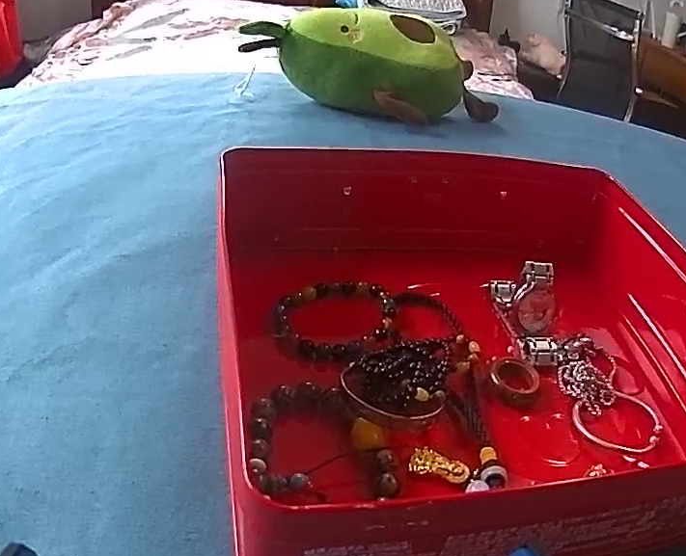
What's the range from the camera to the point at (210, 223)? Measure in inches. 14.9 in
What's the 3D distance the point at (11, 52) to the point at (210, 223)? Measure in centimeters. 210.1 cm
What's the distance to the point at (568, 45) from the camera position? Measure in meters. 2.297 m
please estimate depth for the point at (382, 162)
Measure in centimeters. 34.2 cm
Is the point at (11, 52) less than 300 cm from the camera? yes
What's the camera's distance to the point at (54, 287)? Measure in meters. 0.310 m
